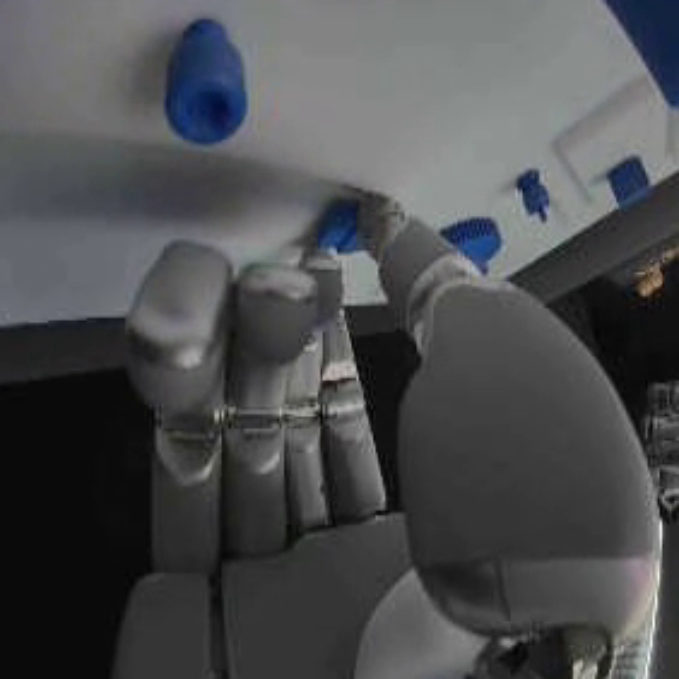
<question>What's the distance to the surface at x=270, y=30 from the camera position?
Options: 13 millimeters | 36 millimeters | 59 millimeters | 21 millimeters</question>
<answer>59 millimeters</answer>
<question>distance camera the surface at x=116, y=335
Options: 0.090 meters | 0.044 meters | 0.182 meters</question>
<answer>0.182 meters</answer>
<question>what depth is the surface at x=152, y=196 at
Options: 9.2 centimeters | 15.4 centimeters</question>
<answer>9.2 centimeters</answer>
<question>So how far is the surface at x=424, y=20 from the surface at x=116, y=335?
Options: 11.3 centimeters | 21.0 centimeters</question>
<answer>21.0 centimeters</answer>
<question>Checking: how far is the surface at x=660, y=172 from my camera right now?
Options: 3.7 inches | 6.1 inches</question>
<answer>6.1 inches</answer>
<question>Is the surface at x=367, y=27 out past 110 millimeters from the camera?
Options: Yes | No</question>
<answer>No</answer>
